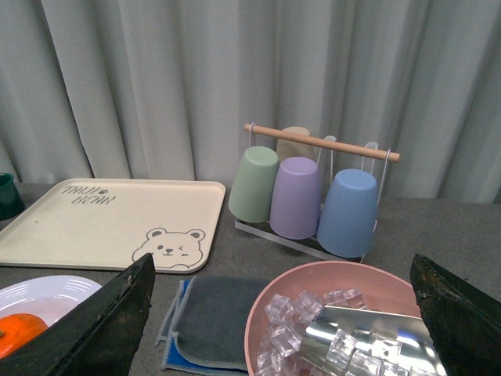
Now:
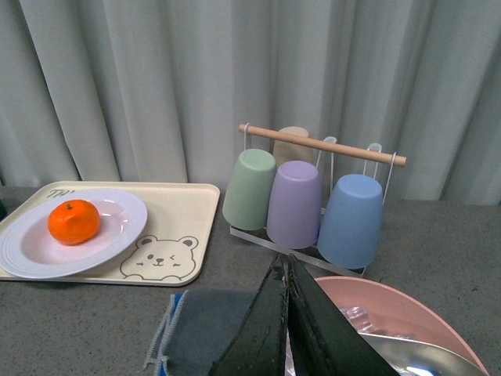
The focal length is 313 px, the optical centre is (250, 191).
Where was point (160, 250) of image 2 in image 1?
[169, 241]
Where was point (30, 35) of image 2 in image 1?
[51, 41]
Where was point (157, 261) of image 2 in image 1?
[167, 251]
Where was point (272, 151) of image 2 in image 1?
[275, 149]
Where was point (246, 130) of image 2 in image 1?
[251, 129]
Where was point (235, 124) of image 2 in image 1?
[240, 123]
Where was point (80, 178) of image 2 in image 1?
[93, 176]
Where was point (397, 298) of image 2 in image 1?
[388, 281]
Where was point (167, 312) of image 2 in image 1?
[177, 296]
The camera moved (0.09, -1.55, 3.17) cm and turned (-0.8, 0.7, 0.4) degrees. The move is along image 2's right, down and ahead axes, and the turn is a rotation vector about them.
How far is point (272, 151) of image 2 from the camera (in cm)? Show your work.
Same point in image 1: (275, 149)
Lens distortion: small
Without the rotation = (275, 149) rotated by (0.8, -0.7, -0.4) degrees = (271, 144)
Disparity in y = 144 − 151 = -7 px, too small to triangulate
Depth by eye ≈ 55.1 cm
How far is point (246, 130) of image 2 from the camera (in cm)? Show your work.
Same point in image 1: (251, 129)
Lens distortion: small
Without the rotation = (251, 129) rotated by (0.8, -0.7, -0.4) degrees = (247, 124)
Disparity in y = 124 − 130 = -6 px, too small to triangulate
Depth by eye ≈ 51.3 cm
